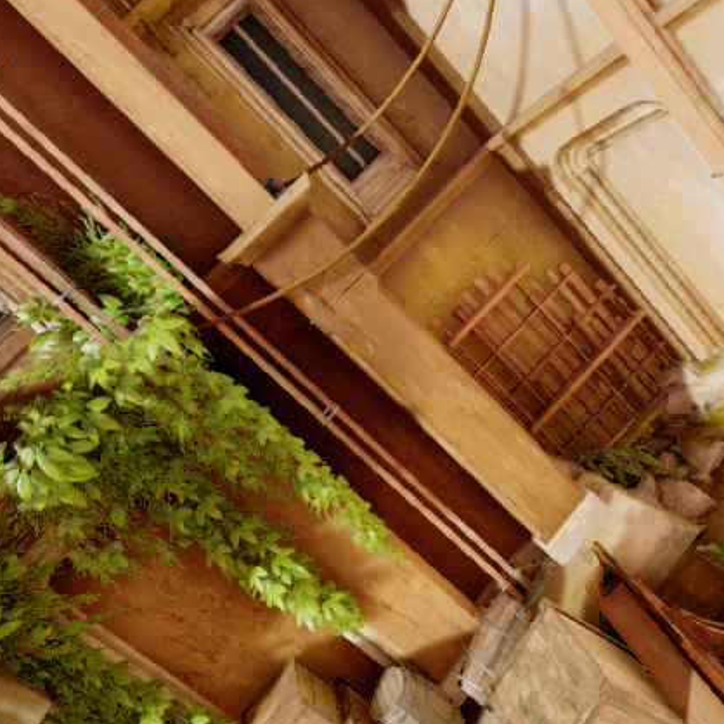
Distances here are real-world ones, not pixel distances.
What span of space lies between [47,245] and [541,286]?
547cm

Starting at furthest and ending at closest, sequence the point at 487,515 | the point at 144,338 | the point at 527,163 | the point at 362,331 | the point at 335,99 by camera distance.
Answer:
the point at 335,99, the point at 527,163, the point at 487,515, the point at 362,331, the point at 144,338

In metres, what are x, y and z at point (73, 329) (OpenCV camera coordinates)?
(-2.36, -0.29, 4.78)

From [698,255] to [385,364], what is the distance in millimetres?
4370

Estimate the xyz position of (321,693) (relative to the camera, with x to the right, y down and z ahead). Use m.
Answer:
(-0.34, 2.97, 5.33)

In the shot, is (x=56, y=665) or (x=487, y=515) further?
(x=487, y=515)

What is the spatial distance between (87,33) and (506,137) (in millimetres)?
4287

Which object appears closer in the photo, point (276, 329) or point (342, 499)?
point (342, 499)

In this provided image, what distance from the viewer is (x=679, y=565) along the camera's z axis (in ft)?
15.5

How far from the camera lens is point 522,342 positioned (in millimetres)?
7169

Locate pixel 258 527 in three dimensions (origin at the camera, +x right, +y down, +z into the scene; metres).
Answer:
(-0.84, 1.37, 4.89)

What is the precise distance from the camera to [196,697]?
536 cm

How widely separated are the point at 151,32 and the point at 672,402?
792cm

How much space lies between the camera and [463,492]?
18.7 feet

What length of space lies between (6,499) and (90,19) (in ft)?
12.3

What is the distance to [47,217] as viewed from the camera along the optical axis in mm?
4644

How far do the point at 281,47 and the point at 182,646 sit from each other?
6.65 m

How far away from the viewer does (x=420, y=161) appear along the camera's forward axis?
6912mm

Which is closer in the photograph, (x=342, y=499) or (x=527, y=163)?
(x=342, y=499)

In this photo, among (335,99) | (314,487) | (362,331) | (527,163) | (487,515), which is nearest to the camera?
(314,487)

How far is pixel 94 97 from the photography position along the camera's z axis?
464 cm

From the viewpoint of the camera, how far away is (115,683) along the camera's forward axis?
4936 millimetres

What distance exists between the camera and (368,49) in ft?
21.2
